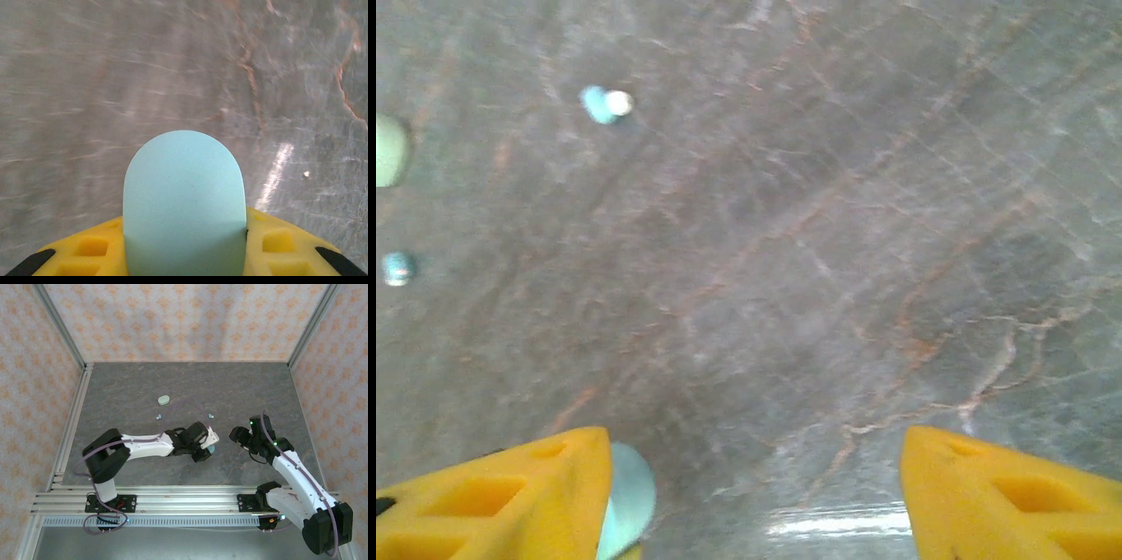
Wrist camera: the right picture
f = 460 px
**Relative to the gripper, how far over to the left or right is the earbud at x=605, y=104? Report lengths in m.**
Left: 0.079 meters.

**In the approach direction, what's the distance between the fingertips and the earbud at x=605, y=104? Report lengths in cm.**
18.5 centimeters.

